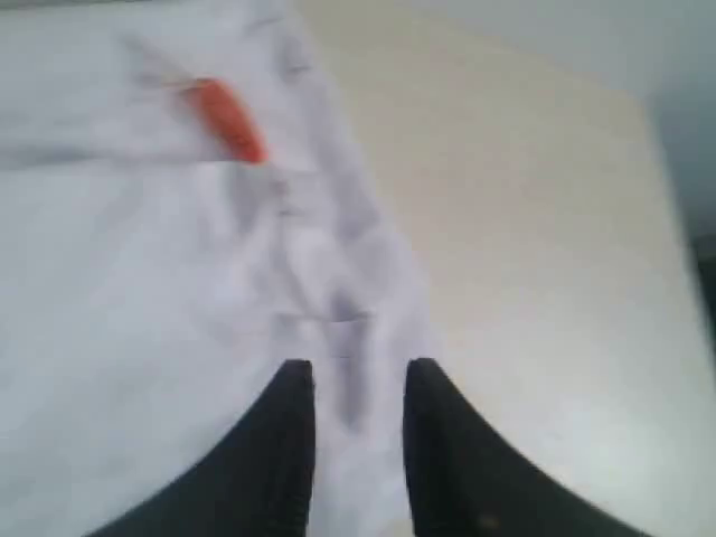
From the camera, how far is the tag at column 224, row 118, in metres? Around 0.273 metres
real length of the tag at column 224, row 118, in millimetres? Around 51 millimetres
